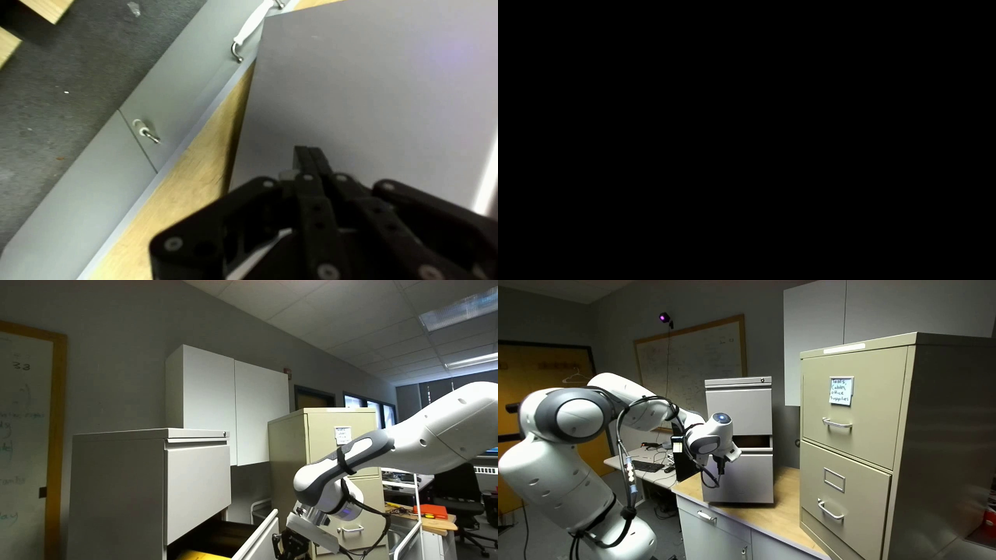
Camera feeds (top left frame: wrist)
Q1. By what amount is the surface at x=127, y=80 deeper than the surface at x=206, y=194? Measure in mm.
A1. Something like 701 mm.

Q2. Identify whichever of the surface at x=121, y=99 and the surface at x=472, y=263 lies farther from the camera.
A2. the surface at x=121, y=99

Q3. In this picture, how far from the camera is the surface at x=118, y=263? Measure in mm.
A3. 376 mm or so.

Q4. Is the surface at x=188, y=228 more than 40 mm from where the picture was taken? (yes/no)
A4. yes

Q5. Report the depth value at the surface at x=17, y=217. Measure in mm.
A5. Estimated at 1061 mm.

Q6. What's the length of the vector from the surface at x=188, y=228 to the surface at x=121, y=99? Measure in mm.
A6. 1155 mm

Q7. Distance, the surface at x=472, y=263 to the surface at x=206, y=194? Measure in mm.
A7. They're about 352 mm apart.

